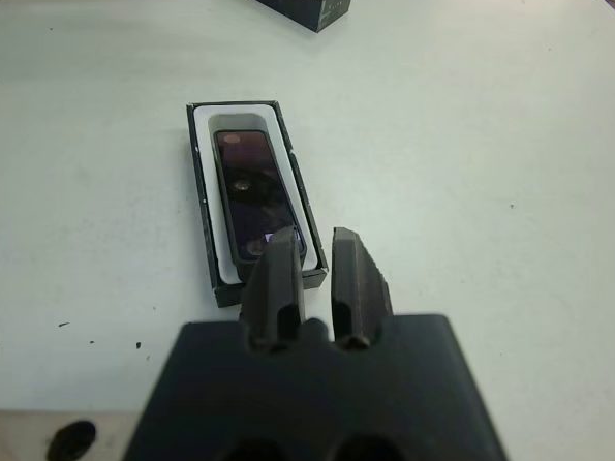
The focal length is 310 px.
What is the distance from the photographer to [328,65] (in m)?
0.240

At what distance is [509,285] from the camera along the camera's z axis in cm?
16.7

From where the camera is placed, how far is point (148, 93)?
0.197 meters

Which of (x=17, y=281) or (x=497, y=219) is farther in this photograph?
(x=497, y=219)

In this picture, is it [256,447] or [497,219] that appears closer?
[256,447]

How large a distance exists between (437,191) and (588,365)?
125 mm

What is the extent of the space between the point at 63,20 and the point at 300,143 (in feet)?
0.619

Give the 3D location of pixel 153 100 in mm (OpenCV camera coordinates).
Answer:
(-93, -78, 194)

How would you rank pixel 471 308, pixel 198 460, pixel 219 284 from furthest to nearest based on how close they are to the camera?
pixel 471 308, pixel 219 284, pixel 198 460

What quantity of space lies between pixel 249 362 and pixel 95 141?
0.175 meters

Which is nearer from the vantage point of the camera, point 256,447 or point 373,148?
point 256,447

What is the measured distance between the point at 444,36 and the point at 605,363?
0.951ft

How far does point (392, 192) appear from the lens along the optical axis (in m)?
0.188

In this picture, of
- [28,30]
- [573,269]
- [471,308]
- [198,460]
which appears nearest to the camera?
[198,460]

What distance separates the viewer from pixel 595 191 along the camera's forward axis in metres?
0.219

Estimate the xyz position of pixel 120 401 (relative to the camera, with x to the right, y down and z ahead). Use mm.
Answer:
(-71, 65, 115)

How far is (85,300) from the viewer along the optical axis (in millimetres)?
132

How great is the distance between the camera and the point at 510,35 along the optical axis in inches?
12.41

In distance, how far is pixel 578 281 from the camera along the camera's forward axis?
176 millimetres

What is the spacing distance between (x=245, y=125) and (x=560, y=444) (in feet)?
0.728

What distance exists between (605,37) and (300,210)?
0.491 meters

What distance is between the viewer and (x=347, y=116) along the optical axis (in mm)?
216

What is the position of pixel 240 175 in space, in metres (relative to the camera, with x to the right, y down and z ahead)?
(-0.032, -0.026, 0.150)
